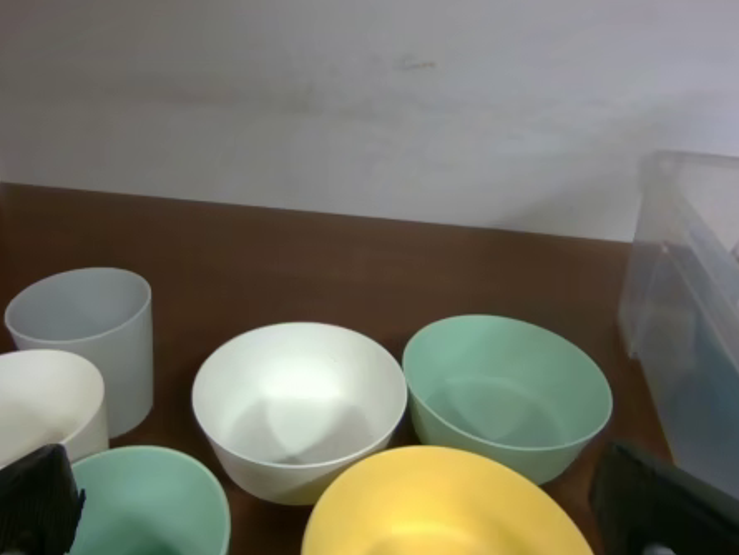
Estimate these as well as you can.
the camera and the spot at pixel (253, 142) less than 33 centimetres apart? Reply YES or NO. NO
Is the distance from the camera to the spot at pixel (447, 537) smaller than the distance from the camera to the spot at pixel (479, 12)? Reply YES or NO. YES
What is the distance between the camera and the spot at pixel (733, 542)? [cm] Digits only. 6.6
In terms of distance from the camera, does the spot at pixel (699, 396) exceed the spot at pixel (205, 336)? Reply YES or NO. NO
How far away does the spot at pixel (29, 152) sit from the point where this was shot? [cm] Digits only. 64.5
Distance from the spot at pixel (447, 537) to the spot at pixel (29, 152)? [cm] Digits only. 66.1
